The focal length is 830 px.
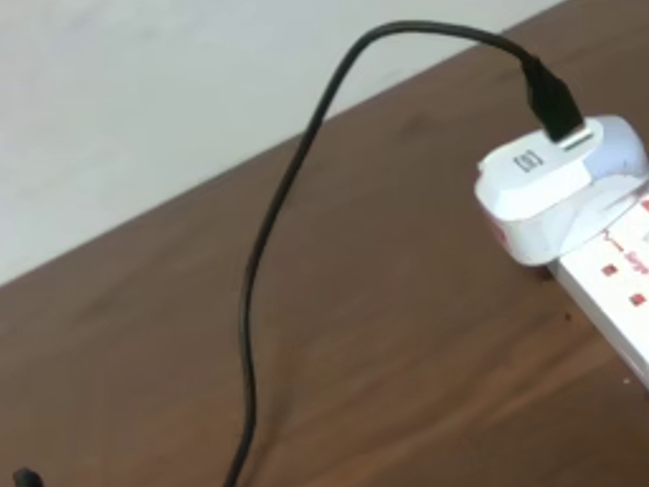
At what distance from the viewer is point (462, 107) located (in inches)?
20.57

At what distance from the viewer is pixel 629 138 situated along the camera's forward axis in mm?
312

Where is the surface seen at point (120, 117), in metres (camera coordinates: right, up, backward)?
(-0.136, 0.085, -0.592)

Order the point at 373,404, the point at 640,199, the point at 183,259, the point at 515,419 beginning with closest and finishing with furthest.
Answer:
1. the point at 515,419
2. the point at 640,199
3. the point at 373,404
4. the point at 183,259

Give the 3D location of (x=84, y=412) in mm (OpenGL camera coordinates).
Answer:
(-121, -87, -446)

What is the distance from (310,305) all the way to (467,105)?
0.185 metres

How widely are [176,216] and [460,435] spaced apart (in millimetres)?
336

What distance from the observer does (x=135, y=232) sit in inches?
23.73

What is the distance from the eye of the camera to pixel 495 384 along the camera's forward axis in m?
0.318

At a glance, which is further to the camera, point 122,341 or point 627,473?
point 122,341

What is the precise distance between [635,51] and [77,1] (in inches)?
13.84

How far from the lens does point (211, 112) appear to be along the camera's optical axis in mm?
600

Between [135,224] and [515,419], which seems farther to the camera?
[135,224]

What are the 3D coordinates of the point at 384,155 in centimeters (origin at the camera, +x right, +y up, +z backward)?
(3.9, 5.5, -52.1)

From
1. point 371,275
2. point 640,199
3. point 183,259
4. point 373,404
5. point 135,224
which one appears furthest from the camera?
point 135,224

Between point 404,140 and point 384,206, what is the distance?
7.2cm

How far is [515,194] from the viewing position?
0.316m

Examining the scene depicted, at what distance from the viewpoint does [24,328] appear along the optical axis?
21.97 inches

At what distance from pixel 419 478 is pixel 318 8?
0.374m

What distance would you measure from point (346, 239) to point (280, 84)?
183mm

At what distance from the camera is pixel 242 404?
15.25 inches

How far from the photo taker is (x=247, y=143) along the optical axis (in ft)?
2.015

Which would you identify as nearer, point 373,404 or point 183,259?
point 373,404
